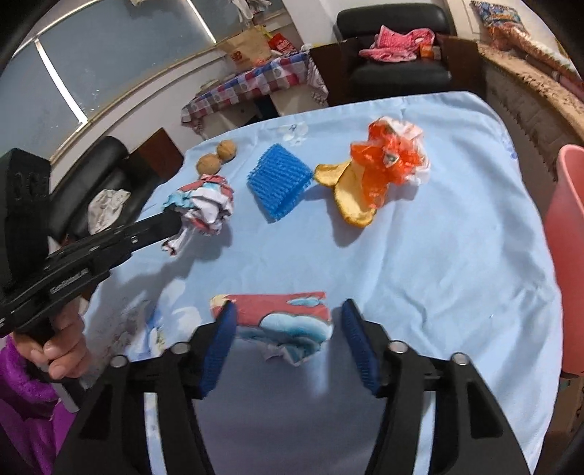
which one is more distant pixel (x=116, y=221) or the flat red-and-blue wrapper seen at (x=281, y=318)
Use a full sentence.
Of pixel (x=116, y=221) and the flat red-and-blue wrapper seen at (x=281, y=318), the one farther from the camera is pixel (x=116, y=221).

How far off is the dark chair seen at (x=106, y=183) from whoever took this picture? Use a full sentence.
The dark chair seen at (x=106, y=183) lies at roughly 38.9 inches from the camera.

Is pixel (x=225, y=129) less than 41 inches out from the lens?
Nope

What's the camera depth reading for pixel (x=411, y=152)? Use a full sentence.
Pixel (x=411, y=152) appears at a camera distance of 5.1 inches.

